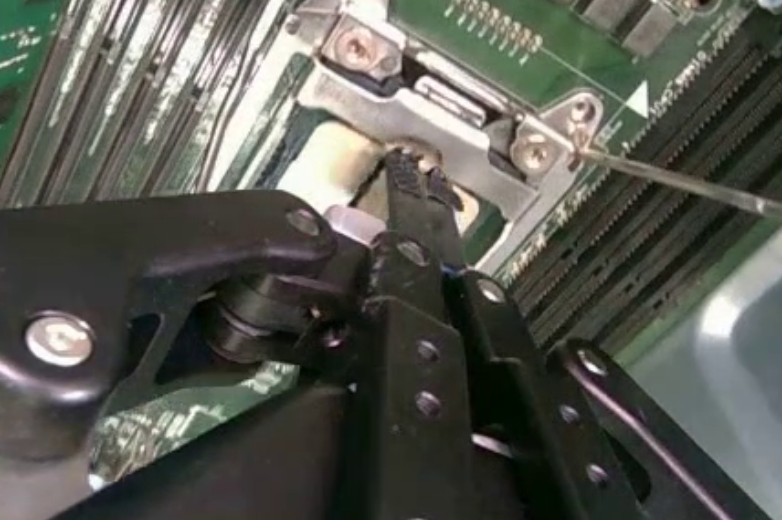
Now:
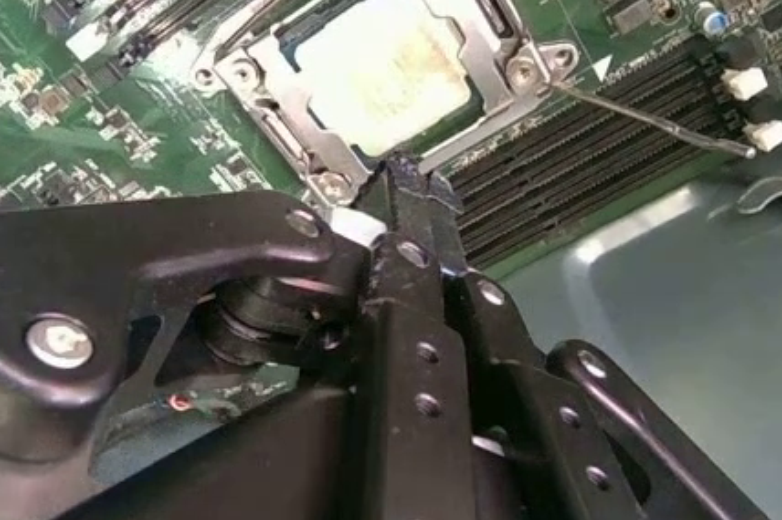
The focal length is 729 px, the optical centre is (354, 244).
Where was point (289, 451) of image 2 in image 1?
on the gripper
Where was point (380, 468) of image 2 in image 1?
on the gripper
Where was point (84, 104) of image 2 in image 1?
hidden
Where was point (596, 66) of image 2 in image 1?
[631, 102]
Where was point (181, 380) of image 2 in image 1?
on the gripper
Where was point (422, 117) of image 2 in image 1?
hidden
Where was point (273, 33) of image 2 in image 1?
hidden
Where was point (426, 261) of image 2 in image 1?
on the gripper
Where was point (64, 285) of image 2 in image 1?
on the gripper
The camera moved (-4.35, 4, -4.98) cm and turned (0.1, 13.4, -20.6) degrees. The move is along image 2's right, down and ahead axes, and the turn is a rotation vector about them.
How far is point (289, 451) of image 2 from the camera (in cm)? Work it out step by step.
In image 1: it moves with the camera, so can't triangulate
Depth by eye ≈ 7.5 cm
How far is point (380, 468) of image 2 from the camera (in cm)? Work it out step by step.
In image 1: it moves with the camera, so can't triangulate
Depth by eye ≈ 6.9 cm
